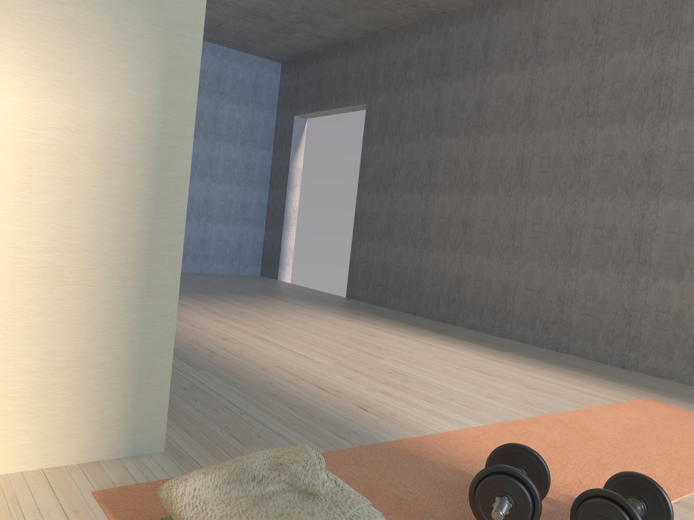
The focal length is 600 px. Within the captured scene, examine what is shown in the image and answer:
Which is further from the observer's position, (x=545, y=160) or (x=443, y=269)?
(x=443, y=269)

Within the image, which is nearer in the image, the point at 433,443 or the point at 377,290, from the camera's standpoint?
the point at 433,443

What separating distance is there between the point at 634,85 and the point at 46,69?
3.72 metres

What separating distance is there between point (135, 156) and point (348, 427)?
3.93ft

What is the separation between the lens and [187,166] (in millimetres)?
1737

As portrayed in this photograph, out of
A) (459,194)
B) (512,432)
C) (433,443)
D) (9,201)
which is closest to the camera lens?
(9,201)

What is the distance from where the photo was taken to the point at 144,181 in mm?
1668

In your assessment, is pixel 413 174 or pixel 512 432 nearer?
pixel 512 432

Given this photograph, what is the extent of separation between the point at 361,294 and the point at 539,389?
322 cm

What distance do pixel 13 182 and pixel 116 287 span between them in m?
0.37

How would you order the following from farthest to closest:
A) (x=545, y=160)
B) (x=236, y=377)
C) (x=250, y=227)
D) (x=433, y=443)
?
(x=250, y=227) > (x=545, y=160) > (x=236, y=377) > (x=433, y=443)

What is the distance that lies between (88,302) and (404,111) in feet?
15.3

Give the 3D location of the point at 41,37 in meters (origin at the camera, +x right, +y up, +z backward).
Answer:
(-0.75, 0.55, -1.48)

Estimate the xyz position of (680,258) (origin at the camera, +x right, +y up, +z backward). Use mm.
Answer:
(2060, 10, -3708)

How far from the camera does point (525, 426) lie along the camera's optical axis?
2.43 metres

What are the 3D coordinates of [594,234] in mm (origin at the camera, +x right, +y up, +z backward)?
(1720, 176, -4172)

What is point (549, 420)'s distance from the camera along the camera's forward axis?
2.55 meters

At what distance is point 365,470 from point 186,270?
5.86m

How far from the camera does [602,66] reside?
4.19 meters

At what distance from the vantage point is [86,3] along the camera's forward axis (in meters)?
1.53

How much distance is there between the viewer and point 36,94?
1.49 m

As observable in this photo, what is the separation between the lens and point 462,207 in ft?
16.9

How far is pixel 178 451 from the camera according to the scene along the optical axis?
1795 mm
